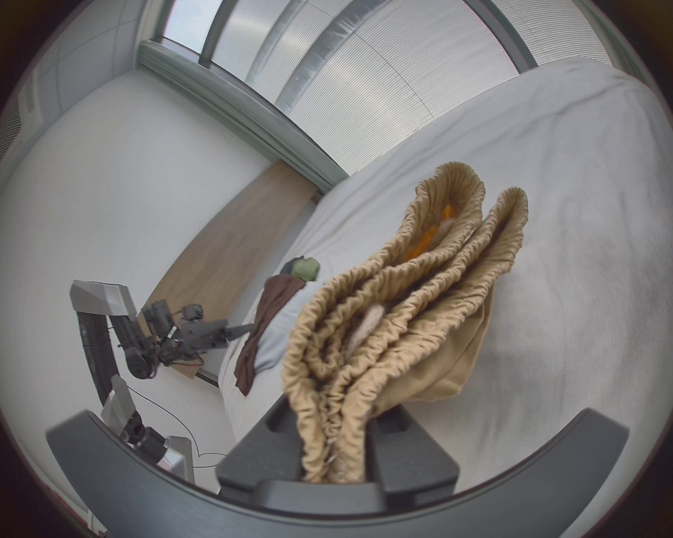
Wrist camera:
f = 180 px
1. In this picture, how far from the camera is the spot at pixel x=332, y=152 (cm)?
It's about 120.1 cm away.
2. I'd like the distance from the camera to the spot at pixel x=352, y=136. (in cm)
Looks like 105.8 cm.
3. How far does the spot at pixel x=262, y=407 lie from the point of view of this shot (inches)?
It's about 13.1 in away.
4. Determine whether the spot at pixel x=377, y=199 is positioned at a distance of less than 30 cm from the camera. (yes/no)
no
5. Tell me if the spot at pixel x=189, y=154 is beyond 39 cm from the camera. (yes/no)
yes
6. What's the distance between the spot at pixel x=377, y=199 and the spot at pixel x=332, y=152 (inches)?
Around 36.7 in.
